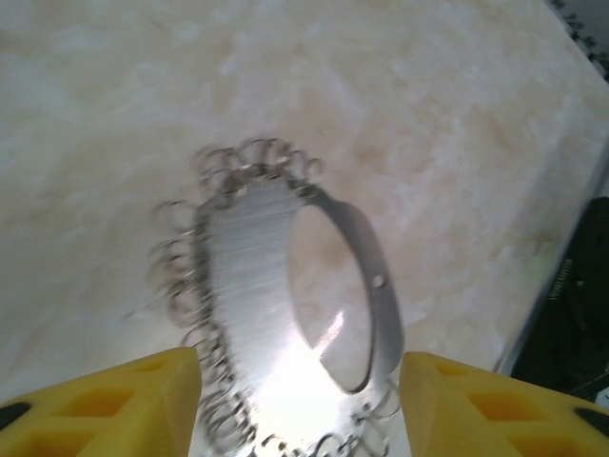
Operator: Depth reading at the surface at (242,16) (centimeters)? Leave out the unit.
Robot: 23.7
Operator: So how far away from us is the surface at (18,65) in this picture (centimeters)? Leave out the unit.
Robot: 18.7
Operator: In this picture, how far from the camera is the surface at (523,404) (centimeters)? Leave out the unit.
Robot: 6.7
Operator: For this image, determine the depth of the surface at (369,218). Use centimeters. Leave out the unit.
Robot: 24.6
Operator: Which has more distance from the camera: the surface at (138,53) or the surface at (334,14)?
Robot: surface at (334,14)
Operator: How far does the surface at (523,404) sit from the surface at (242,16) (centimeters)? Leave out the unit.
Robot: 25.1
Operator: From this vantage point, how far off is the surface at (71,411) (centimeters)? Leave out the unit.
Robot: 6.5
